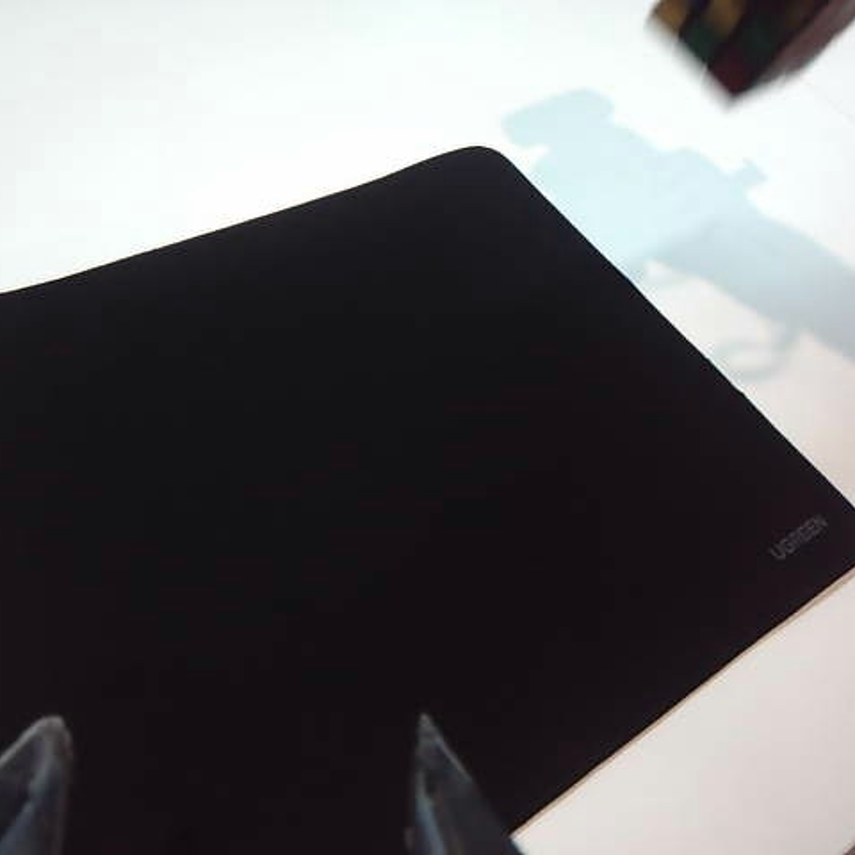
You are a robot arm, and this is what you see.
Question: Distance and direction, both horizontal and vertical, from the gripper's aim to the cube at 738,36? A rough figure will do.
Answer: The planar move that aligns the end effector with the cube at 738,36 is 0.18 m to the right and 0.06 m up.

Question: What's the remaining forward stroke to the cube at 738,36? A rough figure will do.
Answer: The fingertips would draw even with the cube at 738,36 after a forward move of 0.32 m.

